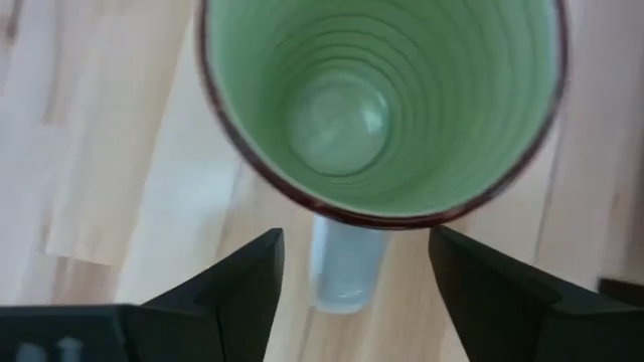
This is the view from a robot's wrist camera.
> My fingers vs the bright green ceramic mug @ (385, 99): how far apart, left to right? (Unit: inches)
right: 0.8
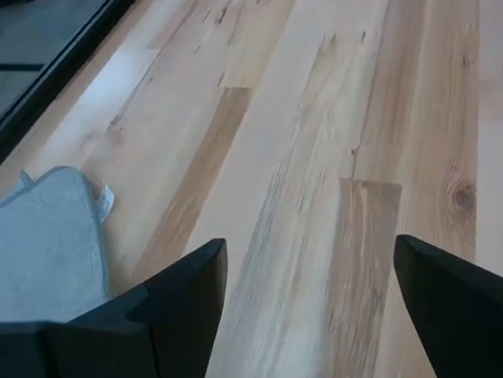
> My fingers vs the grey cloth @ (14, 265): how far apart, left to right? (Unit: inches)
left: 7.5
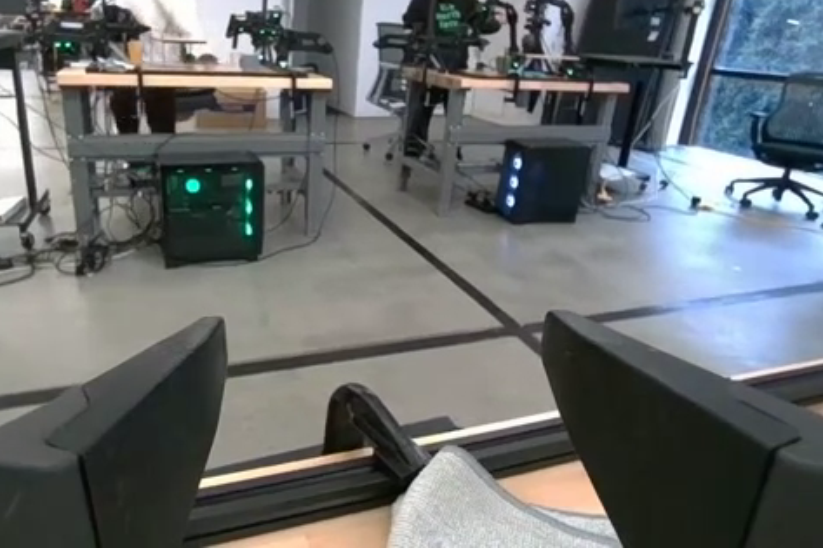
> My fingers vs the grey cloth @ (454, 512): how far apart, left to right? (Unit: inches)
right: 2.0
